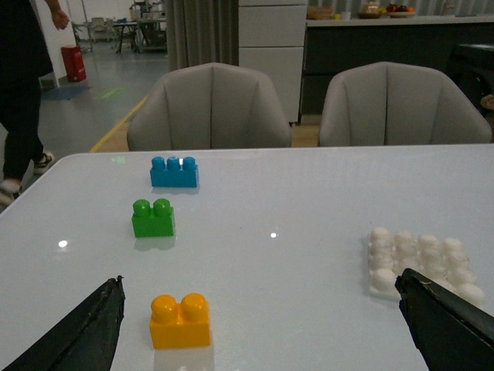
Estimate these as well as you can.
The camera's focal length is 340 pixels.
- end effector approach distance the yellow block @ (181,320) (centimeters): 17.0
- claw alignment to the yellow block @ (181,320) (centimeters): left: 5.0; down: 21.8
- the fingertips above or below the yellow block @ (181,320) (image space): above
